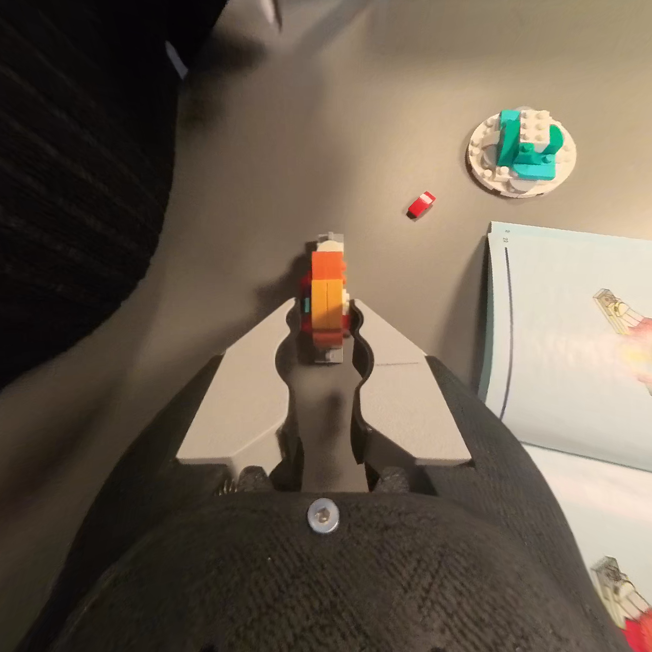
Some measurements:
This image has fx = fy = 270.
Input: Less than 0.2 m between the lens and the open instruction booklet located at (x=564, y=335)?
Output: yep
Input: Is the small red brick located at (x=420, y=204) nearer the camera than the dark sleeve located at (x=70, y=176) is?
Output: nope
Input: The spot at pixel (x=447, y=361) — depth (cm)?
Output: about 15.4 cm
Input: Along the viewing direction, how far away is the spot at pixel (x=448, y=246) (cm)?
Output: about 17.0 cm
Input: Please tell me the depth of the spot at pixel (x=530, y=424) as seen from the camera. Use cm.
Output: about 13.1 cm
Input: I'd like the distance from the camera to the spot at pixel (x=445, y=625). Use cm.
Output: about 3.9 cm
